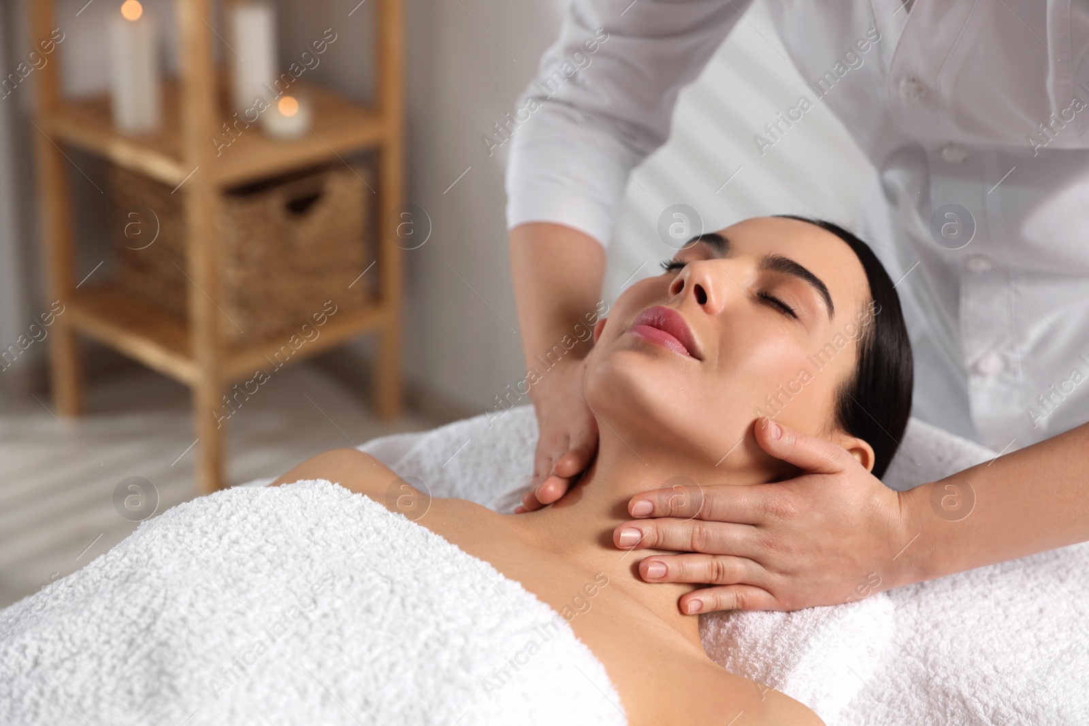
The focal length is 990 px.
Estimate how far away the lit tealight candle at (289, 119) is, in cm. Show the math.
Edge pixels: (260, 117), (312, 117)
Physical size ≈ 12.2 cm
Size in the image = 312 - 260 = 52 px
Depth = focal length * physical size / size in the image = 990 * 12.2 / 52 = 232.3 cm
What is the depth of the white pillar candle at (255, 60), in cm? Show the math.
Edge pixels: (250, 2), (256, 117)
Physical size ≈ 28.0 cm
Size in the image = sqrt((256 - 250)^2 + (117 - 2)^2) = 115 px
Depth = focal length * physical size / size in the image = 990 * 28.0 / 115 = 241.0 cm
